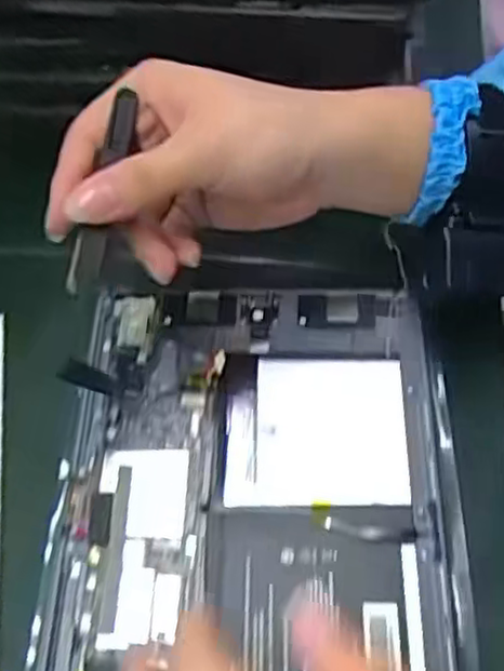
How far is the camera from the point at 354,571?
326 mm

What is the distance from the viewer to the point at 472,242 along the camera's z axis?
359mm

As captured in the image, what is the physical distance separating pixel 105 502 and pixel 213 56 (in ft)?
0.795

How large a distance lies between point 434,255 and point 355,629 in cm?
17.7

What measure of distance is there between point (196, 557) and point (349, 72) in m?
0.269

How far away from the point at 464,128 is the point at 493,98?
0.024 m

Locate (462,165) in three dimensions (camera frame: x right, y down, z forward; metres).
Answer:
(0.097, -0.078, 0.344)

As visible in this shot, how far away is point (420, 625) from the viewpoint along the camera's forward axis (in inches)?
12.45

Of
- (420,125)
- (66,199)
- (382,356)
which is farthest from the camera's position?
(382,356)

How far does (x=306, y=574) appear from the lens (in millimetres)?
328

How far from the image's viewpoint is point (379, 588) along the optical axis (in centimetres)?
32.3

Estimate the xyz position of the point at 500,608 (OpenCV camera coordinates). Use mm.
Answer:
(144, 159, 436)

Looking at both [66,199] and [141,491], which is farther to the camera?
[141,491]

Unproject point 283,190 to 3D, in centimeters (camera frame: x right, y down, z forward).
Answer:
(1.4, -6.3, 33.1)

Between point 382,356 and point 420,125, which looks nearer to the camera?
point 420,125

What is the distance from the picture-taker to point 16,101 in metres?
0.460

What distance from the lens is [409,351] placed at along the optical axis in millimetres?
377

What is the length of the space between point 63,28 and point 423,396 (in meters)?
0.267

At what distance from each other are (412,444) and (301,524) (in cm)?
6.5

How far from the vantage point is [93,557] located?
1.098ft

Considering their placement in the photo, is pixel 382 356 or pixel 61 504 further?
pixel 382 356

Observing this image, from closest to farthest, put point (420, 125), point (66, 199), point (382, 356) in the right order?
point (66, 199), point (420, 125), point (382, 356)

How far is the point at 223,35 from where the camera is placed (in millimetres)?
400
